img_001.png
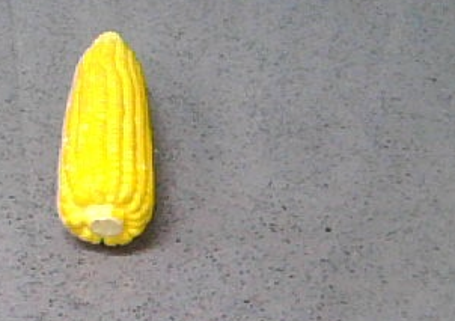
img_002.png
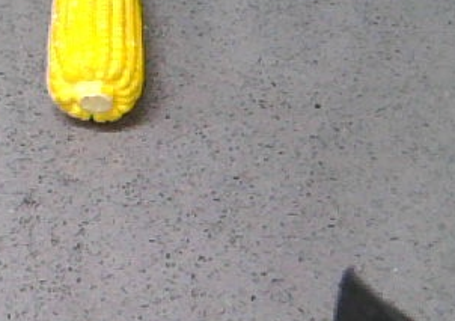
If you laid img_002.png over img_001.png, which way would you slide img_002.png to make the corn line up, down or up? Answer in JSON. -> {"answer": "down"}
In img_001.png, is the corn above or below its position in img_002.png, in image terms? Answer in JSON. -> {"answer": "below"}
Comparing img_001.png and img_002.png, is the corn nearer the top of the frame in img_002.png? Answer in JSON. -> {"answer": "yes"}
